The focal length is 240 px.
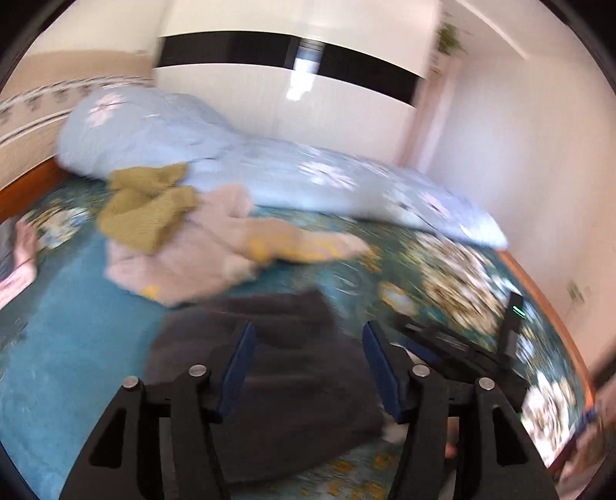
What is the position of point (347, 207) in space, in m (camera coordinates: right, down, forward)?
(0.120, -0.166, 0.677)

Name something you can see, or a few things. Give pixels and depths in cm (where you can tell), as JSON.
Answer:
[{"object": "pale pink fleece garment", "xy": [200, 253], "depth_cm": 39.4}, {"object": "olive knit", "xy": [146, 207], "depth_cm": 38.5}, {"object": "dark grey garment", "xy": [277, 385]}, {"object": "rolled light blue quilt", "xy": [269, 169], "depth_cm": 74.5}]

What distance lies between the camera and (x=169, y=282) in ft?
1.059

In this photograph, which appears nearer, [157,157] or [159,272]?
[159,272]

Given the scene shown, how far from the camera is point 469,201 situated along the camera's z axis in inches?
35.97

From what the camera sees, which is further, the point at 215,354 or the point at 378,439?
the point at 378,439

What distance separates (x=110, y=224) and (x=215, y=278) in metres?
0.267

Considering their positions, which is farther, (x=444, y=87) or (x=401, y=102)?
(x=444, y=87)

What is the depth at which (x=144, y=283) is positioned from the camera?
310mm

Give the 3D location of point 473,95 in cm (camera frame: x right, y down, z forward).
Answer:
(212.7, -215.3, 184.4)

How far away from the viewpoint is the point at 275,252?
0.403 m

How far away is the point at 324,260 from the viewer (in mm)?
493

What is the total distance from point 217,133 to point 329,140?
1113 millimetres

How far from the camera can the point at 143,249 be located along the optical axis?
1.072ft

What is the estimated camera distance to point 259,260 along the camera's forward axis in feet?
1.277

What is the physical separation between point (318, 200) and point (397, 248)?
0.262 meters

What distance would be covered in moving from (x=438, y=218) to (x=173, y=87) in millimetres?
1925

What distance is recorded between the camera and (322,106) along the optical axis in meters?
1.487
